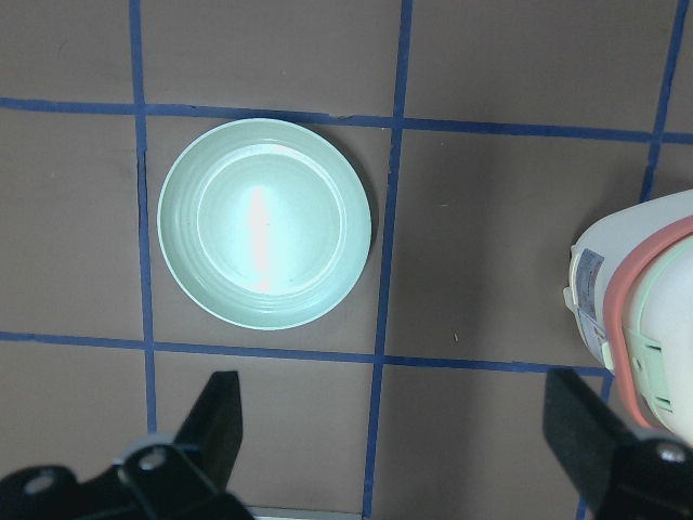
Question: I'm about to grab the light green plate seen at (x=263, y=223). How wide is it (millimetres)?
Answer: The breadth of the light green plate seen at (x=263, y=223) is about 202 mm.

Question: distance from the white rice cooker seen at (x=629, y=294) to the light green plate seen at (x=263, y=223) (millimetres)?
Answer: A straight line from the white rice cooker seen at (x=629, y=294) to the light green plate seen at (x=263, y=223) would be 317 mm long.

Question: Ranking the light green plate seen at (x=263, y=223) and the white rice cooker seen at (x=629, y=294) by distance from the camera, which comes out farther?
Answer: Looking at the light green plate seen at (x=263, y=223) and the white rice cooker seen at (x=629, y=294), the one further back is the light green plate.

